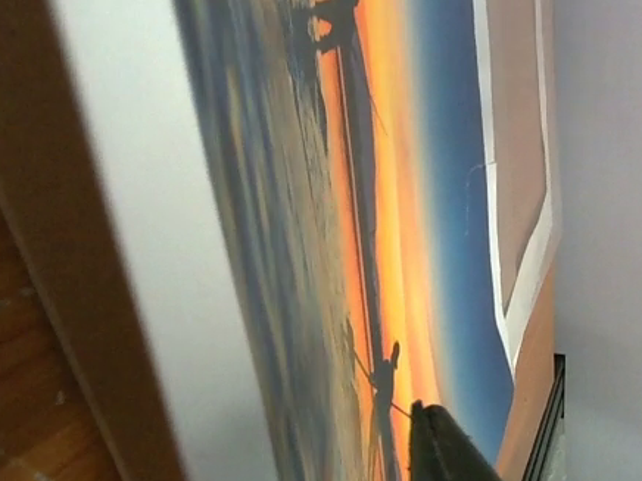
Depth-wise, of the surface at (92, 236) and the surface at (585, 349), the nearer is the surface at (92, 236).
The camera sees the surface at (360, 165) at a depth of 18.6 centimetres.
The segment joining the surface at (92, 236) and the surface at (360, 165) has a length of 10.5 centimetres.
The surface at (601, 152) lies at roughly 54.6 centimetres from the camera.
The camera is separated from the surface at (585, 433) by 65.9 centimetres.
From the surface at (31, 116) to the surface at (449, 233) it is 20.2 centimetres.
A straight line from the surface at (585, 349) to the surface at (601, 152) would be 22.3 centimetres long.
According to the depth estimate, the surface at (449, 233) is 26.3 centimetres from the camera.
